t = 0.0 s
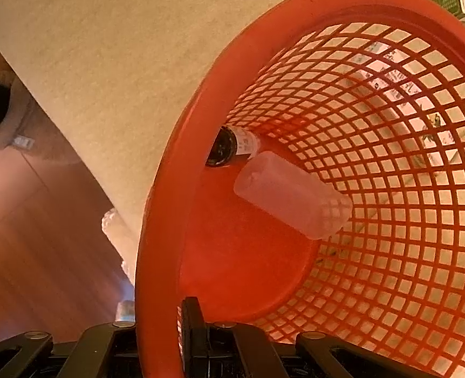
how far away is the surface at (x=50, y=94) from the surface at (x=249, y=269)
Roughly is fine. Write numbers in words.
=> twenty centimetres
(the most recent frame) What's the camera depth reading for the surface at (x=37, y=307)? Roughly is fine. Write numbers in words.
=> ninety-nine centimetres
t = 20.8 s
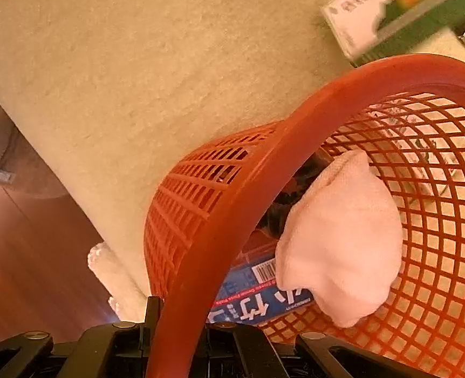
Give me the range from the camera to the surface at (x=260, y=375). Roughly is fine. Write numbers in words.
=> seven centimetres
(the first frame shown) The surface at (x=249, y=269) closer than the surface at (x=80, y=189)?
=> yes
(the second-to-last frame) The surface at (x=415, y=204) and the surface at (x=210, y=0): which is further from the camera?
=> the surface at (x=210, y=0)
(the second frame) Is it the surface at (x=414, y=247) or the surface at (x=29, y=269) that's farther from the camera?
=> the surface at (x=29, y=269)
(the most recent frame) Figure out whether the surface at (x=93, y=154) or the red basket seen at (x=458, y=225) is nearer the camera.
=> the red basket seen at (x=458, y=225)
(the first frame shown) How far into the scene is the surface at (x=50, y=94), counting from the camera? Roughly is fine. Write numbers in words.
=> twenty-nine centimetres
